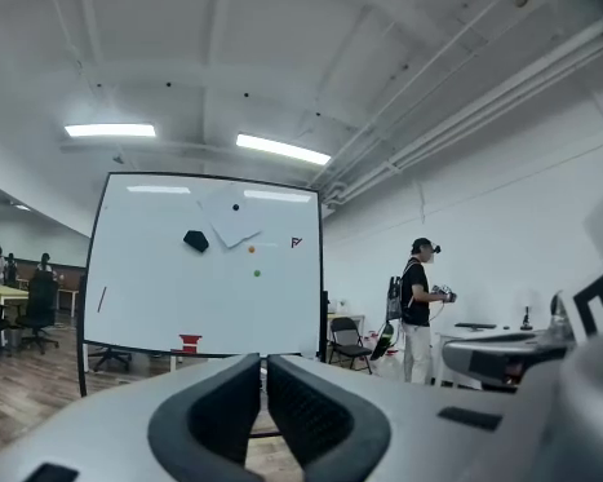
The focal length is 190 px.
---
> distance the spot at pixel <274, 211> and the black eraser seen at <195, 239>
43 cm
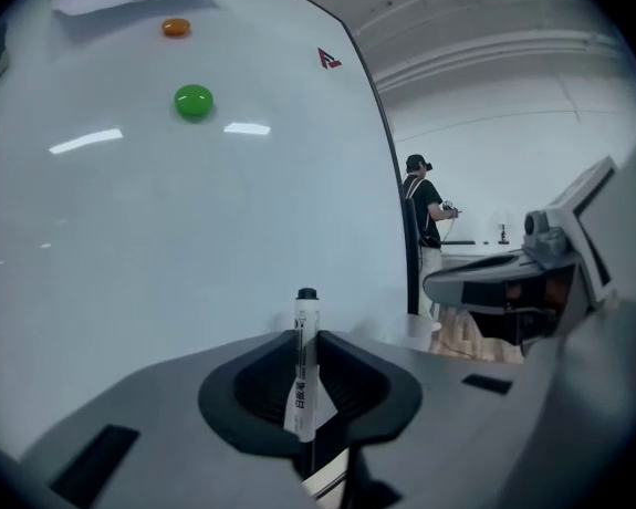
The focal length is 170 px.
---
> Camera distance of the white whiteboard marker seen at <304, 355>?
11 cm
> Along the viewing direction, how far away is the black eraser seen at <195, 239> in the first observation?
81 cm
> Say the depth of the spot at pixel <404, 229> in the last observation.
32 cm
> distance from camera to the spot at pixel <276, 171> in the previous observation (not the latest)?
394 cm
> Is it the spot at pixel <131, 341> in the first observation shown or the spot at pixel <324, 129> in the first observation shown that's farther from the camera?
the spot at pixel <324, 129> in the first observation shown
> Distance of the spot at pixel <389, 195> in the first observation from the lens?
338 cm
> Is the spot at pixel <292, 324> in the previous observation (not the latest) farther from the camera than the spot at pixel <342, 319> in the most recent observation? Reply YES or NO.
YES
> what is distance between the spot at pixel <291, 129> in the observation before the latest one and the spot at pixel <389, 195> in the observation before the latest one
202 cm
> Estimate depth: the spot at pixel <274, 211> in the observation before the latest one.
103 cm
